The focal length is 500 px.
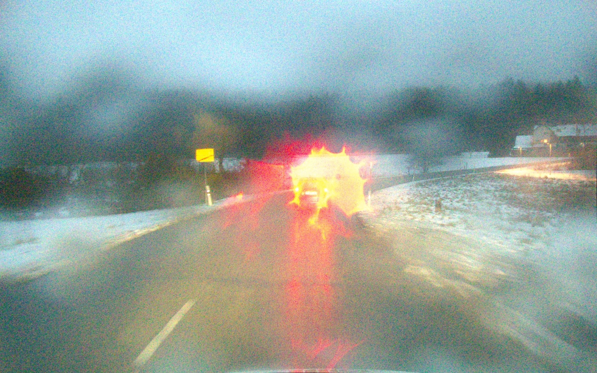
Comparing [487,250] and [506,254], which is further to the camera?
[487,250]

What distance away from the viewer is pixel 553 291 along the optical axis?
24.3 ft

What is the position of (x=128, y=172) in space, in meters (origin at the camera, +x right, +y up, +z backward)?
(-12.43, 0.71, -35.67)

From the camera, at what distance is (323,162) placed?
70.8 feet

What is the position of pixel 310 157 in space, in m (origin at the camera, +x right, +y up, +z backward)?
(0.32, 1.08, -21.77)

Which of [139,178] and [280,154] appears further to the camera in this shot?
[280,154]

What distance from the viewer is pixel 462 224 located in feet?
59.3

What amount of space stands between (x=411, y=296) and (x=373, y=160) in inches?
679

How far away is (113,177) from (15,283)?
94.1 ft

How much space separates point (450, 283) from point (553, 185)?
16.5 metres

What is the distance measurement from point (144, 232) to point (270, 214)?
8445 millimetres

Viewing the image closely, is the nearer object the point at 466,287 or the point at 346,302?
the point at 346,302

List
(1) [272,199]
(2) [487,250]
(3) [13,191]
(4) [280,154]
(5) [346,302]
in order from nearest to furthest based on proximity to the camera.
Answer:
(5) [346,302] < (2) [487,250] < (1) [272,199] < (3) [13,191] < (4) [280,154]

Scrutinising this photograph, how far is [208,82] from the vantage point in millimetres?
24278

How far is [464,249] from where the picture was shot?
454 inches

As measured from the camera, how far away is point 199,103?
2441 cm

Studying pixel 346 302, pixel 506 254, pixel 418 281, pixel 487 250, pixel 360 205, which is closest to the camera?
pixel 346 302

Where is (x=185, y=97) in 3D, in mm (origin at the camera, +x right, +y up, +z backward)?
(-5700, 3958, -24342)

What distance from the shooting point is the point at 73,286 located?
724cm

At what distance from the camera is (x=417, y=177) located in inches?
2785

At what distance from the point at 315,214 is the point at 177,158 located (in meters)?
7.65

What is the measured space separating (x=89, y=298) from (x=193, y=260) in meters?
2.96

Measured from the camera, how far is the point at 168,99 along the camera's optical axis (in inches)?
945
